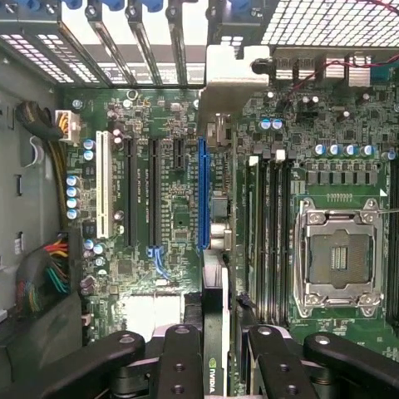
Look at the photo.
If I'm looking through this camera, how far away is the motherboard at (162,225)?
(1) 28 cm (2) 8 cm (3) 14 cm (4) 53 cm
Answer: 1
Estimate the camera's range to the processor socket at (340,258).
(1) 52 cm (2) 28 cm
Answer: 2
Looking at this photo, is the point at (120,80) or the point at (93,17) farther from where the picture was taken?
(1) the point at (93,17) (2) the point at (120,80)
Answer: 2
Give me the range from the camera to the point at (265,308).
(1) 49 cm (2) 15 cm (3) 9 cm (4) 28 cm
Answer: 4
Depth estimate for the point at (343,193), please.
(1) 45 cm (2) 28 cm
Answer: 2
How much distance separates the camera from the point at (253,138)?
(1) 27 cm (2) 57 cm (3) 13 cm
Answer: 1
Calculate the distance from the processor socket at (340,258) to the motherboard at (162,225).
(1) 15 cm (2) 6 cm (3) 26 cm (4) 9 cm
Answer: 1
